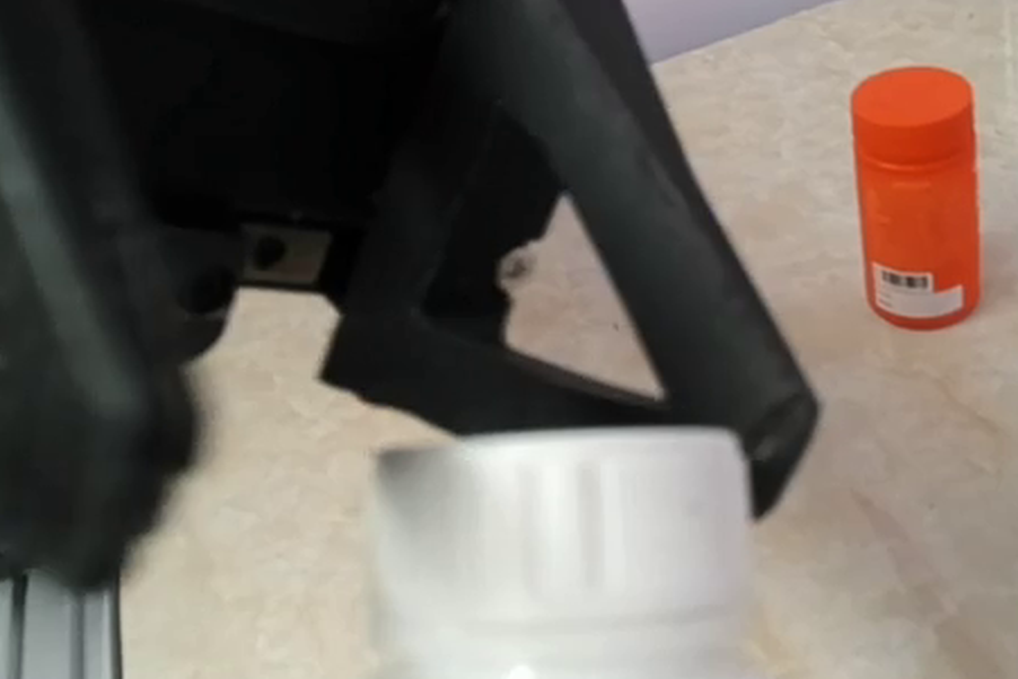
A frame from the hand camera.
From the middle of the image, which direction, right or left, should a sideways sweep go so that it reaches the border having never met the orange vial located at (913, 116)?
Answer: left
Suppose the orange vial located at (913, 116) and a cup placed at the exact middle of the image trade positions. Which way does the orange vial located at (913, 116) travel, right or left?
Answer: left
